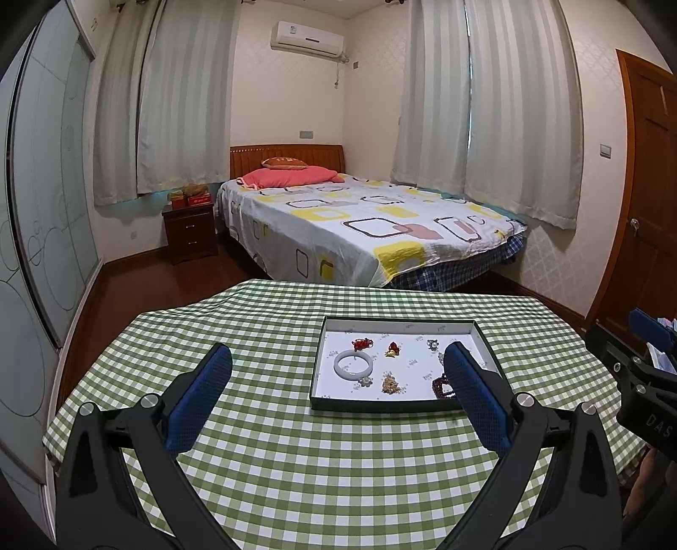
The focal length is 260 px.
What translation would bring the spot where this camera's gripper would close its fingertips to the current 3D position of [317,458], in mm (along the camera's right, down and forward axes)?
(-28, 212, 151)

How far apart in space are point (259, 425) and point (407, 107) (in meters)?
2.435

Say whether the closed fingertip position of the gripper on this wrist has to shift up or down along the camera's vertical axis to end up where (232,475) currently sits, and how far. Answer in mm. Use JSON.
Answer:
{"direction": "down", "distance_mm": 227}

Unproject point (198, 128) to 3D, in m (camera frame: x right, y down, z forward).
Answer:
(-1.272, -1.309, 1.850)

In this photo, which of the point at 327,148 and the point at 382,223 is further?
the point at 327,148

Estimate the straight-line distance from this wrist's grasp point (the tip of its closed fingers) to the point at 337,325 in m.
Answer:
0.410

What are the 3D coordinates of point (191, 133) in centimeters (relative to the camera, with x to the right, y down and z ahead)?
(-132.6, -126.0, 183.0)

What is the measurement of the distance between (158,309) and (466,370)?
1823mm

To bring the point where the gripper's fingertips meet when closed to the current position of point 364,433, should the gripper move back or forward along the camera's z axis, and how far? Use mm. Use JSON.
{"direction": "forward", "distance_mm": 192}

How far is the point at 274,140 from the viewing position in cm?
247.1

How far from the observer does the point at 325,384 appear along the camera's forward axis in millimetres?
406

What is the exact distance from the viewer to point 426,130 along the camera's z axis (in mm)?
1838

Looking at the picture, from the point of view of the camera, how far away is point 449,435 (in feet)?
1.006

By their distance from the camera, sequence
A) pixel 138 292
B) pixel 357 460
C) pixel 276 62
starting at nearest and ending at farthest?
pixel 357 460 < pixel 138 292 < pixel 276 62

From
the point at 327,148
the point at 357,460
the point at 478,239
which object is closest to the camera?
the point at 357,460

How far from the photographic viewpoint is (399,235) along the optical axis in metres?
0.920

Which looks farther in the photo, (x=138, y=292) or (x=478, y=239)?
(x=138, y=292)

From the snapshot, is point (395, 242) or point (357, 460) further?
point (395, 242)

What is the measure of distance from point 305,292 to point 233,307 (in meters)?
0.204

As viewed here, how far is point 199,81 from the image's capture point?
64.18 inches

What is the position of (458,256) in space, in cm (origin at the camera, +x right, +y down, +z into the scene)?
(50.1, -7.0, 101.5)

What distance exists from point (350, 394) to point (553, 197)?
1.752m

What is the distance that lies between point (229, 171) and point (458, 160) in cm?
202.6

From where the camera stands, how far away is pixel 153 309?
1.403m

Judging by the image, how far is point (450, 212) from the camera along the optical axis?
1.420m

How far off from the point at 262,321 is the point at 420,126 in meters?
2.173

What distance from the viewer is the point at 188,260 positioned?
6.717ft
